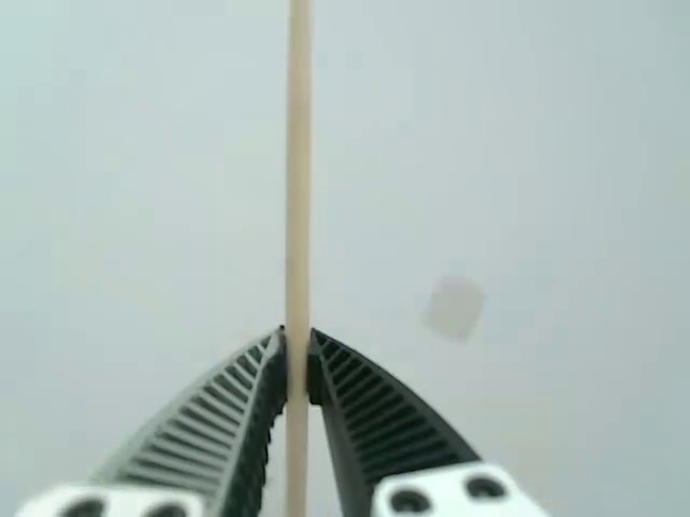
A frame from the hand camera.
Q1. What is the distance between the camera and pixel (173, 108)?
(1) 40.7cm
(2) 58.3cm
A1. 1

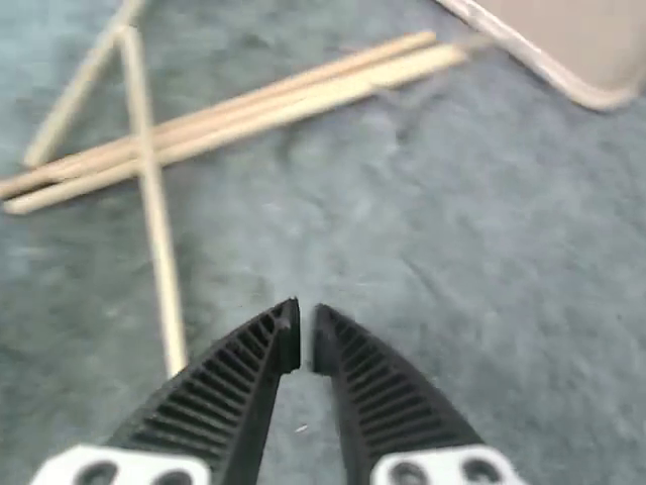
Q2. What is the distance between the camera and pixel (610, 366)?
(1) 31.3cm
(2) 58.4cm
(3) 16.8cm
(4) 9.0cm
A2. 3

